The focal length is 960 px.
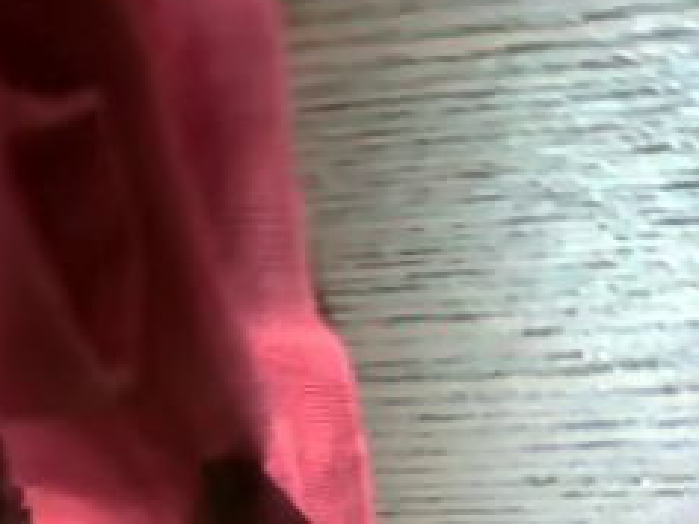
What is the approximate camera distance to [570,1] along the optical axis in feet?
0.223

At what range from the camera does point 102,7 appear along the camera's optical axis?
64 millimetres

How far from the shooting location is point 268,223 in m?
0.076

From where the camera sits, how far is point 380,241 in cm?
7.9

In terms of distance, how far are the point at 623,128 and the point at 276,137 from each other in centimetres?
2.5

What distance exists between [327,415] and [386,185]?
0.025 metres

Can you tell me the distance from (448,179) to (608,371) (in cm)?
2.5

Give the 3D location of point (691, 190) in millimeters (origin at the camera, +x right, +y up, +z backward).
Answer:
(24, 6, -79)

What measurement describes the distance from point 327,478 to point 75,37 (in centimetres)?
5.0

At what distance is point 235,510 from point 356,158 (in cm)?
3.2

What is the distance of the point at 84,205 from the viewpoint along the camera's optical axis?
7.3cm

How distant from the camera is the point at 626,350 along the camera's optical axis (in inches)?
3.52

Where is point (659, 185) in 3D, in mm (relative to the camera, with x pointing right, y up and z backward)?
(22, 6, -79)

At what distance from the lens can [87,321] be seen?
7.9 centimetres

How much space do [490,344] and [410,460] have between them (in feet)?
0.052

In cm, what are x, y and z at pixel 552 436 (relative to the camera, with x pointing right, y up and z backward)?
(1.7, -1.5, -9.6)

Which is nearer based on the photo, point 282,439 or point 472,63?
point 472,63

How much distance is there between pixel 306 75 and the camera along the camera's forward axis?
6.9cm

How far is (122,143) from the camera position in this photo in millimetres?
70
